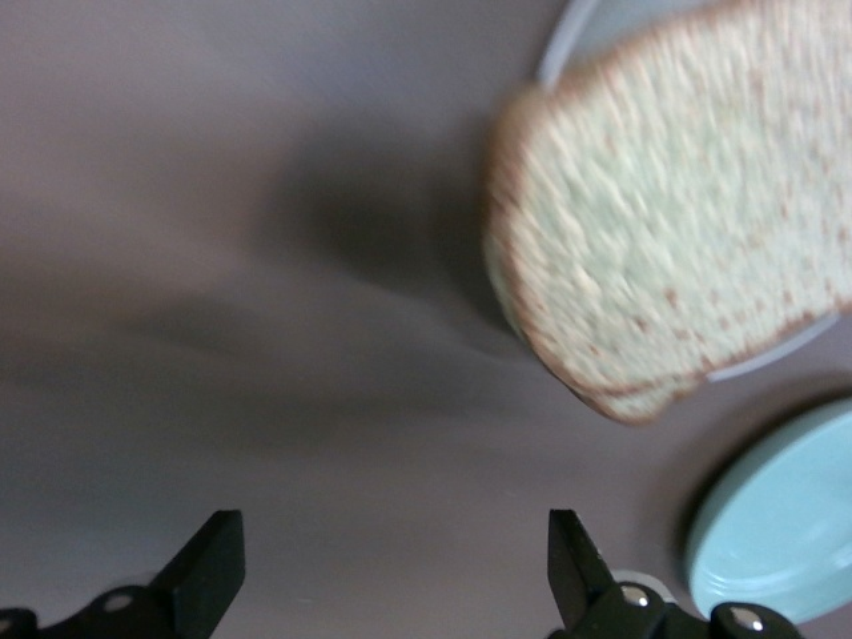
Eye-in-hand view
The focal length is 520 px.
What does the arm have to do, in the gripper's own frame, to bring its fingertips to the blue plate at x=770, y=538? Right 24.4 centimeters, then down 10.1 centimeters, then forward 18.1 centimeters
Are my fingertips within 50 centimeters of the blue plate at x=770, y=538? Yes
